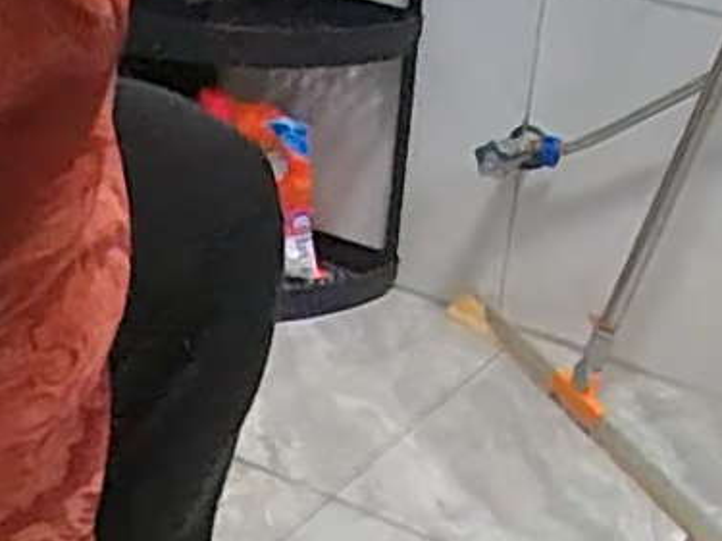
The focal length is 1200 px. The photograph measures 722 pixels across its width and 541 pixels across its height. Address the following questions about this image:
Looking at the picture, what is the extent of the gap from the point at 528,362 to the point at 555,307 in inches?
3.17

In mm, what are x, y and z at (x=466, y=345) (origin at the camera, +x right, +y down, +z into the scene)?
(106, 75, 1189)

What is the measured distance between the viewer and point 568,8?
1.060 meters

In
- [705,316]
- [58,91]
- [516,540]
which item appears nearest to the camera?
[58,91]

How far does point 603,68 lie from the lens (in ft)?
3.431

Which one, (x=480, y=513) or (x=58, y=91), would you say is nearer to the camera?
(x=58, y=91)

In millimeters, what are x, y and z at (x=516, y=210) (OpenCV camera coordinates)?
(158, -60, 1204)

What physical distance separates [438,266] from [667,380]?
0.862ft

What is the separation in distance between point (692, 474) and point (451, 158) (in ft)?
1.269

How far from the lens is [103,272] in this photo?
1.013 ft

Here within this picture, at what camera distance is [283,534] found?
86.6cm

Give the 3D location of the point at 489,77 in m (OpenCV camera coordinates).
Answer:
(0.122, -0.180, 1.129)

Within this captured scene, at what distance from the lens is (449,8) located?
1.137m

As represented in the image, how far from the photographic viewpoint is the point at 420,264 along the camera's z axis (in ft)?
4.069

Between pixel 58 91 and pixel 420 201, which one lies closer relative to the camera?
pixel 58 91

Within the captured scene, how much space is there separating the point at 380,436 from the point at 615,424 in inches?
8.37

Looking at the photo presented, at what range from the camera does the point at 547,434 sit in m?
1.052

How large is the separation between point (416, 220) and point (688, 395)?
323 millimetres

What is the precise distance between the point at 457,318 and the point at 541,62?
0.936ft

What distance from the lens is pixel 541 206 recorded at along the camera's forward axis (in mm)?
1185

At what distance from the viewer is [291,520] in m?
0.892

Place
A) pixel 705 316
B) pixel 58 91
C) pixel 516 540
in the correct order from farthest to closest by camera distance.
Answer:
pixel 705 316, pixel 516 540, pixel 58 91

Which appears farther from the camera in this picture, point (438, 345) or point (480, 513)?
point (438, 345)
